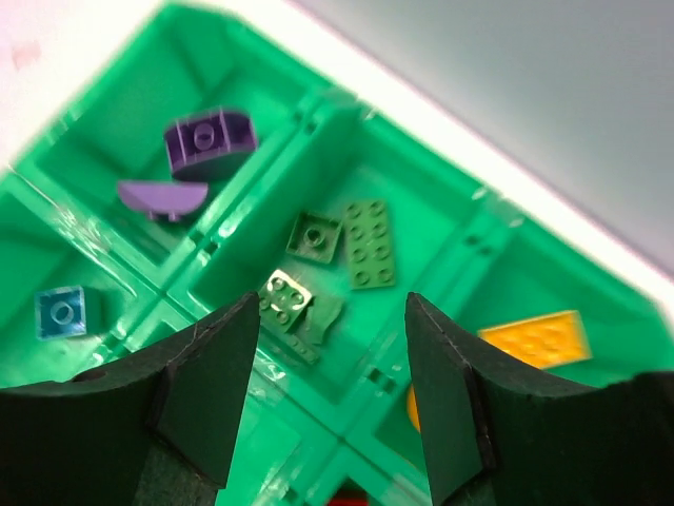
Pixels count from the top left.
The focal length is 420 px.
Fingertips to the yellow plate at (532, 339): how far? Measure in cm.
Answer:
Close to 17.9 centimetres.
